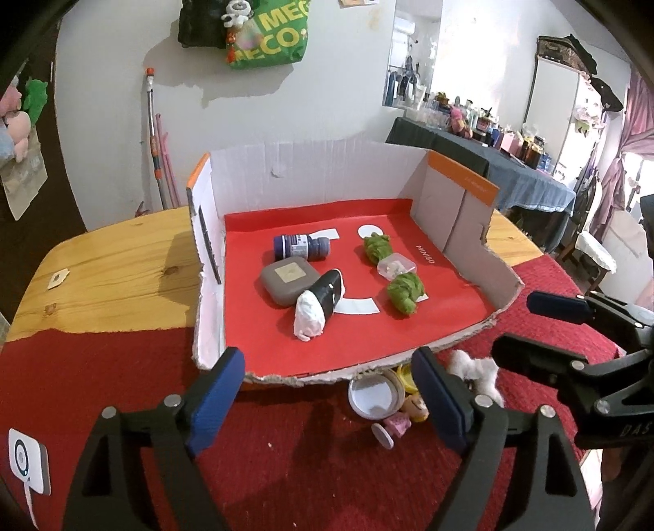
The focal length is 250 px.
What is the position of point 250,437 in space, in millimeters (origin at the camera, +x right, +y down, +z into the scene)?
(-52, 105, 141)

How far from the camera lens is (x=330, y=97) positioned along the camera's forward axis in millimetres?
976

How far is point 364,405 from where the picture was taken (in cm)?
16.2

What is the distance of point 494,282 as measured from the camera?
225mm

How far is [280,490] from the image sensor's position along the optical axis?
0.383ft

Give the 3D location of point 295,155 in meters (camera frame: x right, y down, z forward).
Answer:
(-0.036, -0.146, 0.257)

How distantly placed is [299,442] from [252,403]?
4.3 centimetres

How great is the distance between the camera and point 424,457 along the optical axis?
0.444ft

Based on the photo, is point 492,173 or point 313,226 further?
point 492,173

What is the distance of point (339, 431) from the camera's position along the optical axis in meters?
0.150

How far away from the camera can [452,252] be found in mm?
286

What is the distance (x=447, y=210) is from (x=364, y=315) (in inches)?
7.05

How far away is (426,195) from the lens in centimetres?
31.4

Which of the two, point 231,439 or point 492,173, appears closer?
point 231,439

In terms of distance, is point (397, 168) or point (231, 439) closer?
point (231, 439)

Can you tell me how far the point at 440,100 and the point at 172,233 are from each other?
1.466m

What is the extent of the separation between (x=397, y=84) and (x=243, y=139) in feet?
2.876

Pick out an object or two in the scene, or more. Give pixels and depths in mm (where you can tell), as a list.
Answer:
- wooden table [115,266]: 250 mm
- blue bottle [301,247]: 247 mm
- dark-draped side table [491,159]: 718 mm
- clear tub [395,266]
- cut-open cardboard box [303,180]: 280 mm
- red cloth [286,449]: 138 mm
